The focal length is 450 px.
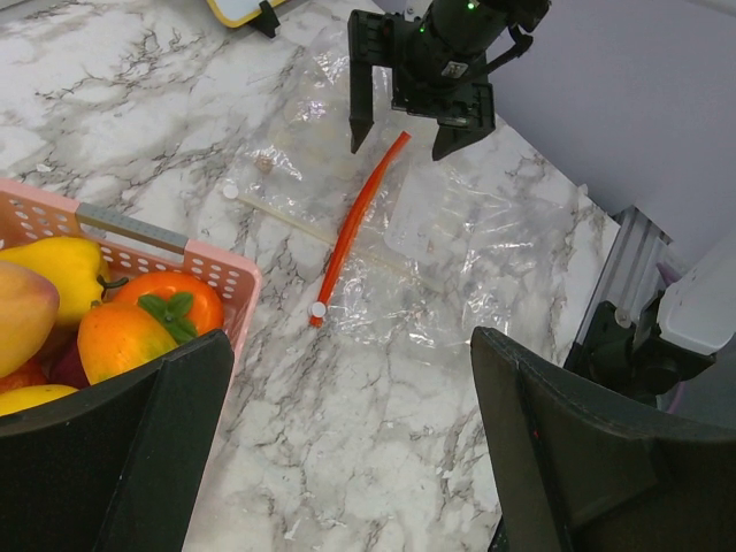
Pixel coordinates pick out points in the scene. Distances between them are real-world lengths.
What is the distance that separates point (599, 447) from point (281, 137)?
511 mm

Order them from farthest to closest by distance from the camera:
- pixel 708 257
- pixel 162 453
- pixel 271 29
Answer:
pixel 271 29
pixel 708 257
pixel 162 453

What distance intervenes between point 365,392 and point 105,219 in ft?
0.900

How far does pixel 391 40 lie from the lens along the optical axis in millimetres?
399

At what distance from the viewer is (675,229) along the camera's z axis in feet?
2.342

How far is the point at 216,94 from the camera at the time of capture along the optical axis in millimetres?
508

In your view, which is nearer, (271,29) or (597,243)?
(271,29)

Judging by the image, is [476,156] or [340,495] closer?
[340,495]

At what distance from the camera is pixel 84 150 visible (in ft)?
1.407

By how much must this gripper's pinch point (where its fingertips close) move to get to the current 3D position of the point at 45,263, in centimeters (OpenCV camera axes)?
(-22.6, -3.1, 16.9)

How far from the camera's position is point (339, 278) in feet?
1.587

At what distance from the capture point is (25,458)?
0.199ft

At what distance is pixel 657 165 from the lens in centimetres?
65.8

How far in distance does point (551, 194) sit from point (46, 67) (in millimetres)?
639

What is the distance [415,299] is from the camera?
1.683 ft

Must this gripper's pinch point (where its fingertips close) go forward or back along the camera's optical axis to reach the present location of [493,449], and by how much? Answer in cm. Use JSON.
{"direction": "back", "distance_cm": 1.9}

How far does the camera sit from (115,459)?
0.081 metres

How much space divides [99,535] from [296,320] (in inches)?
14.71

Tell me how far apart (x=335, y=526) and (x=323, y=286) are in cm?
22.3

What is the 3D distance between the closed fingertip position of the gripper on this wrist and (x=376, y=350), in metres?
0.327

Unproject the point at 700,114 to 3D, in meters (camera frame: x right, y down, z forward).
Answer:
(0.431, -0.220, 0.584)

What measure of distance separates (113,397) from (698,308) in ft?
1.574

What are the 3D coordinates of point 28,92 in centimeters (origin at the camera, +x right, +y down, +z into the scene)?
(-33.0, -18.2, 42.8)

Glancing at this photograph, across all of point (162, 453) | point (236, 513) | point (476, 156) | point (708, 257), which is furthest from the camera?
point (476, 156)

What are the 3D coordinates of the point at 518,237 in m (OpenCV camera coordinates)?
(0.198, -0.061, 0.611)

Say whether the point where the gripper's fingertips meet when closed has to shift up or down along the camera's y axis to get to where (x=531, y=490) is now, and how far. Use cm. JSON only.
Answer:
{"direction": "down", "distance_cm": 2.7}

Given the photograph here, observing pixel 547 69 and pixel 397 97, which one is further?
pixel 547 69
